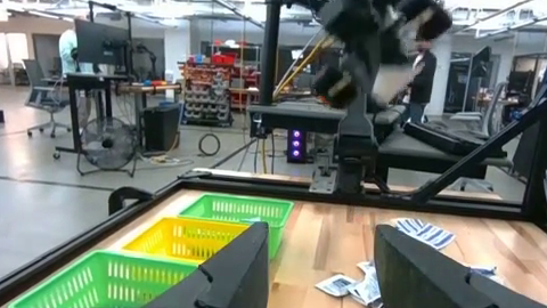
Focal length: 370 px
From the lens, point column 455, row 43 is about 468.1cm away.
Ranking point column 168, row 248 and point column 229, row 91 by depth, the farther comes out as point column 229, row 91.
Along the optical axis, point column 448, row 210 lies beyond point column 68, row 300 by 34.0cm.
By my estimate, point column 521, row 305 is 5.9cm from the camera.
